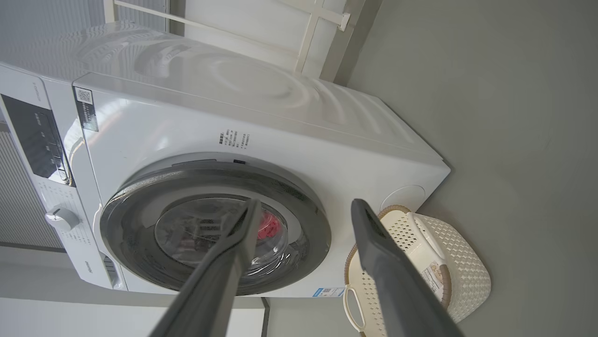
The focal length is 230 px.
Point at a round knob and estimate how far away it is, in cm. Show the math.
Location: (60, 219)
Endpoints: (50, 209), (74, 227)
Apparent size = √((74 − 50)² + (227 − 209)²) = 30 px
Actual size ≈ 5.4 cm
Depth = focal length × actual size / apparent size = 230 × 5.4 / 30 = 41.4 cm
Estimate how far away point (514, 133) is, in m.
0.39
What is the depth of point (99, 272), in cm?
55.3
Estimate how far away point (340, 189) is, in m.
0.48
